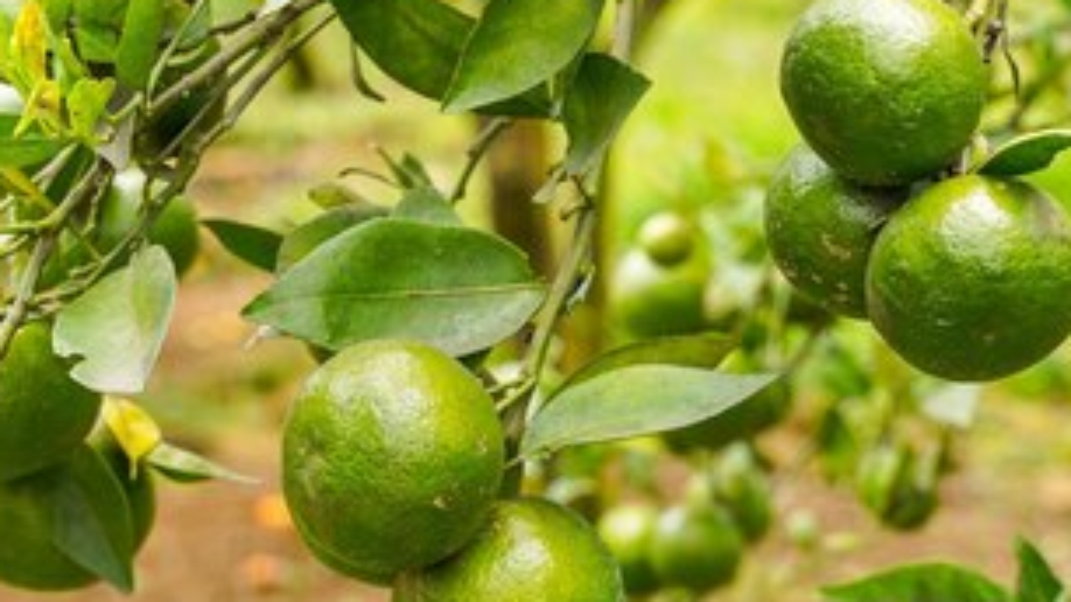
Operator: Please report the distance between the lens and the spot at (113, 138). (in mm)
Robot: Maybe 758 mm.
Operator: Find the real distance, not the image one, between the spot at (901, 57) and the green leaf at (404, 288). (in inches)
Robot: Looks like 5.5 in.
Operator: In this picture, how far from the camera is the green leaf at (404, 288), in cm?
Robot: Maybe 78.2 cm.
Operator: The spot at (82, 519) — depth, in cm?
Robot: Looks like 84.2 cm.
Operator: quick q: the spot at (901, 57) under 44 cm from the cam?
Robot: no
